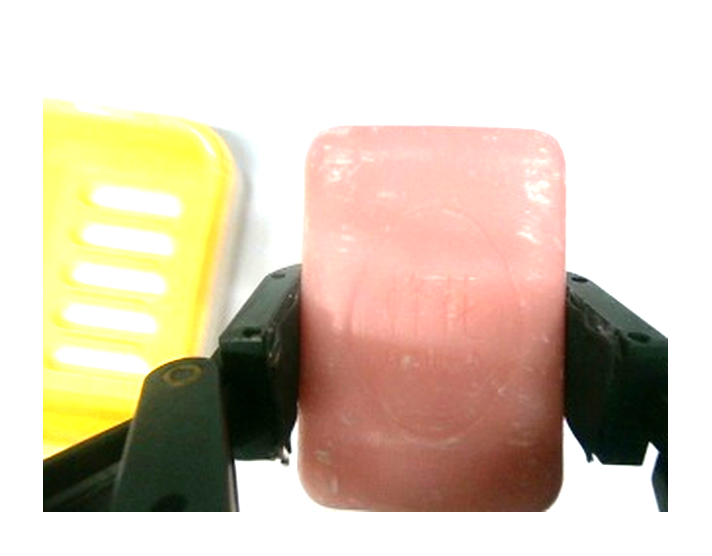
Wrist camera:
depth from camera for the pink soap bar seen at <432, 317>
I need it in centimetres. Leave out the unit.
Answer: 7.0
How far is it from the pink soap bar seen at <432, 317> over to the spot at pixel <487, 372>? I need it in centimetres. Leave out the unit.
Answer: 1.3
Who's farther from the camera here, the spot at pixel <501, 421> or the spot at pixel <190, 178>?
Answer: spot at pixel <190, 178>
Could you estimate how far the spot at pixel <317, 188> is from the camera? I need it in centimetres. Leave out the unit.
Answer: 7.5
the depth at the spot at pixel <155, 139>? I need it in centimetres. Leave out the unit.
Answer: 17.3
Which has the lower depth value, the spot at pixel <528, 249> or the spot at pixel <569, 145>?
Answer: spot at pixel <528, 249>
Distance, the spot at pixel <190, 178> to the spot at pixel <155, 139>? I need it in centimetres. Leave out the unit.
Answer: 2.0
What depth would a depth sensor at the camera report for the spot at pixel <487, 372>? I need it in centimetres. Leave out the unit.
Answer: 7.0
